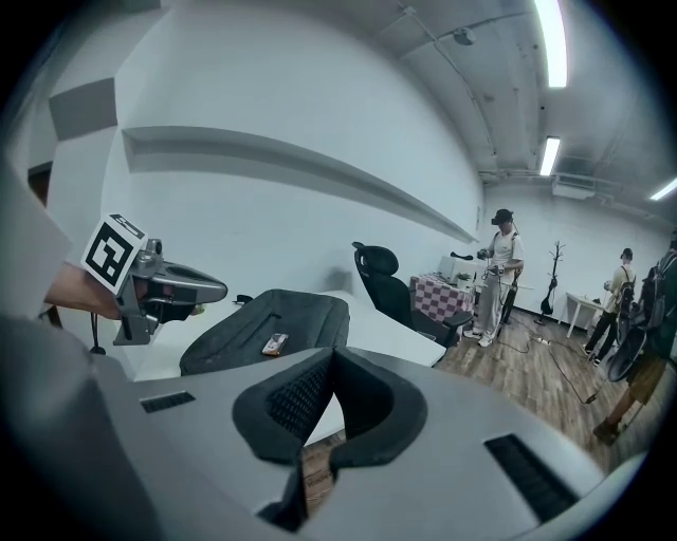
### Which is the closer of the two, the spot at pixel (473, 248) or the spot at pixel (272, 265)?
the spot at pixel (272, 265)

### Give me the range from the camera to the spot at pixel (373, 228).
approx. 1.23 metres

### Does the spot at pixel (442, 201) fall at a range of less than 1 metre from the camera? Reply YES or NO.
NO

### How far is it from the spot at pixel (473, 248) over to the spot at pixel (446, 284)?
approx. 3.36 metres

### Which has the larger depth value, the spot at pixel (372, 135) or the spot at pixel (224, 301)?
the spot at pixel (372, 135)

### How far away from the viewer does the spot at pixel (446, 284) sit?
approx. 1.44 metres

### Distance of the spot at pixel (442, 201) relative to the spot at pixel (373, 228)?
approx. 1.08 metres

